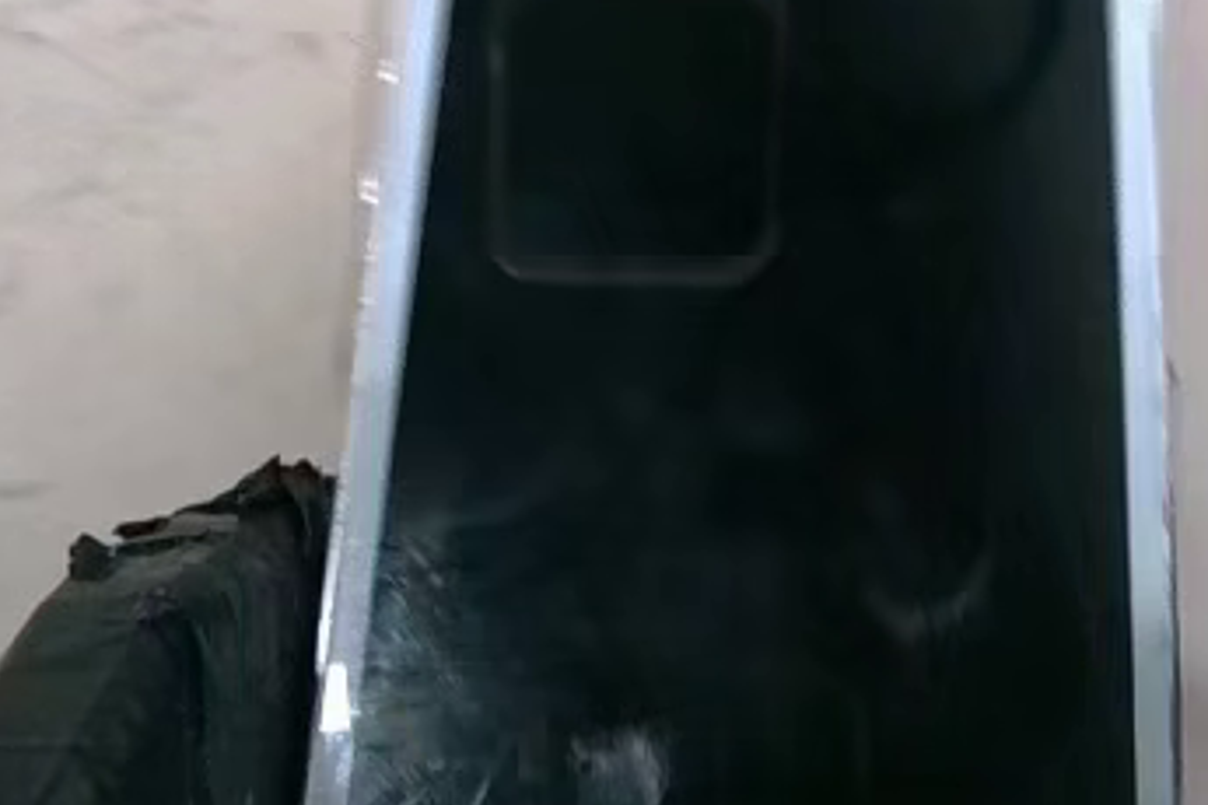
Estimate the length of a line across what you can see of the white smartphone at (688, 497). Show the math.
True size ~ 5.6 cm
Edge pixels: (341, 497), (1164, 497)
Size in the image = 1164 - 341 = 823 px
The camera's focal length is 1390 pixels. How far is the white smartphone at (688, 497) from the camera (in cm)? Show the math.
Distance from the camera = focal length * true size / size in the image = 1390 * 5.6 / 823 = 9.5 cm
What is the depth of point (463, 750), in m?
0.089
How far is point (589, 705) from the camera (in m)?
0.089
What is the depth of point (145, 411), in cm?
11.4
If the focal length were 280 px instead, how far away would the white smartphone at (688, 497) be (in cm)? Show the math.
Distance from the camera = focal length * true size / size in the image = 280 * 5.6 / 823 = 1.9 cm
